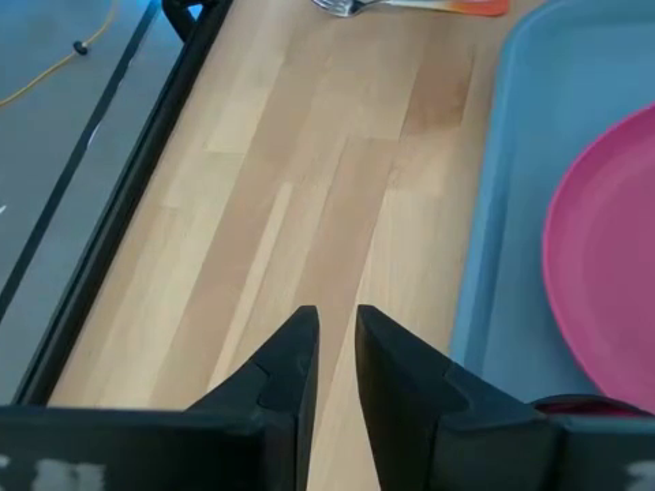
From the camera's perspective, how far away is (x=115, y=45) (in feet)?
6.99

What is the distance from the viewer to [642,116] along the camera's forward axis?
0.31 metres

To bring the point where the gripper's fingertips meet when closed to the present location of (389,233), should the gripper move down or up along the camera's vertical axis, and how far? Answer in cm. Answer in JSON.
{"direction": "up", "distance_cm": 2.9}

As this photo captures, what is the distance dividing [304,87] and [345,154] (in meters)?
0.10

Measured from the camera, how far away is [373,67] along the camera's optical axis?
0.43 meters

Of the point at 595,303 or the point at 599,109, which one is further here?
the point at 599,109

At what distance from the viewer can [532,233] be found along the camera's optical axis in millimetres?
332

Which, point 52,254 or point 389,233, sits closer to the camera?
point 389,233

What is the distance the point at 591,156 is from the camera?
0.31 metres

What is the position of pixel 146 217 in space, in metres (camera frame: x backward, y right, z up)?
(-0.433, -0.183, 0.028)

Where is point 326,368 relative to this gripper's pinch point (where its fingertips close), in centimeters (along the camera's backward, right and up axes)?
(-22.1, -0.3, -7.2)

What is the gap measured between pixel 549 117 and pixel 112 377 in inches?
16.72

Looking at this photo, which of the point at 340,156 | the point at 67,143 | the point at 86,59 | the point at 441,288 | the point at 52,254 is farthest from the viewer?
the point at 86,59

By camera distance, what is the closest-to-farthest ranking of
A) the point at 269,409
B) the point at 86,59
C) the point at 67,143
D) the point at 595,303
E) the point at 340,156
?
the point at 269,409, the point at 595,303, the point at 340,156, the point at 67,143, the point at 86,59

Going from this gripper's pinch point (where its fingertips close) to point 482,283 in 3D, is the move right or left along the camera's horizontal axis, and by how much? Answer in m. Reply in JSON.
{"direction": "right", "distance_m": 0.105}

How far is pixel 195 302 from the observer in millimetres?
381

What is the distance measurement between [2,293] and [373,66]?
6.076 feet

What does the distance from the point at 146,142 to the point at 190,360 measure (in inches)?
9.39

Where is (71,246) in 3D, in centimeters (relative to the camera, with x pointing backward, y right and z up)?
(-166.7, -101.3, -0.3)

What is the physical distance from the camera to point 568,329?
0.28 metres

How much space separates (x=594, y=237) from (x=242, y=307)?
10.43 inches

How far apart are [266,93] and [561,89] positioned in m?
0.27

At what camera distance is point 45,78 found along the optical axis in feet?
7.14

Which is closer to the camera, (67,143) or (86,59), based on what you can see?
(67,143)

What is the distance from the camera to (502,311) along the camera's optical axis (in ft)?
1.03

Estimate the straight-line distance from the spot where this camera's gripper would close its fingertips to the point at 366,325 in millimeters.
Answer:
17

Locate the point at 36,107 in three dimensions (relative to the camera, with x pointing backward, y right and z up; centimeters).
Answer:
(-209.4, -145.9, 69.5)
